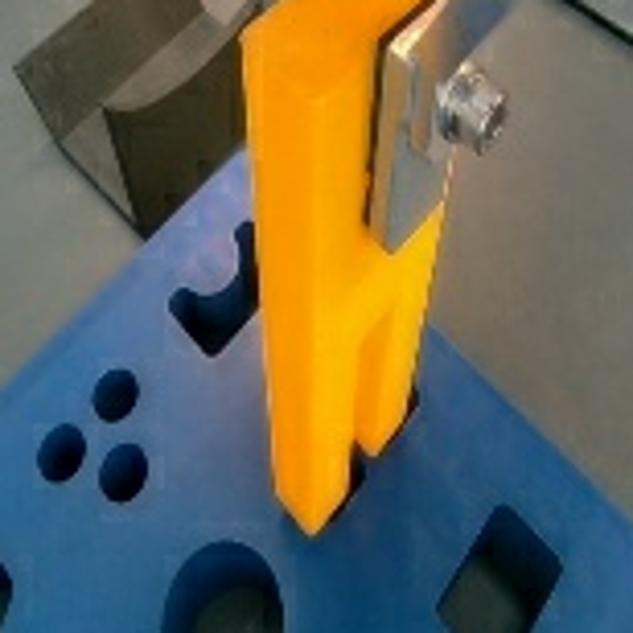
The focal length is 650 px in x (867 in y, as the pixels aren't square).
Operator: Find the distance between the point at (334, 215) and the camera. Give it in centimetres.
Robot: 13.0 centimetres
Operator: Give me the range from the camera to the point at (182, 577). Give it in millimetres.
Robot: 239 millimetres
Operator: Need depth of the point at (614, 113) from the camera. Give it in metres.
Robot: 0.391 metres
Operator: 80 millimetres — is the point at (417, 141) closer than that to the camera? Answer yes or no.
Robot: no
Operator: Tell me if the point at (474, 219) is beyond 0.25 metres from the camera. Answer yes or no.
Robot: yes
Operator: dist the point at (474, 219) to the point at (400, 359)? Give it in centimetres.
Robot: 17.6 centimetres
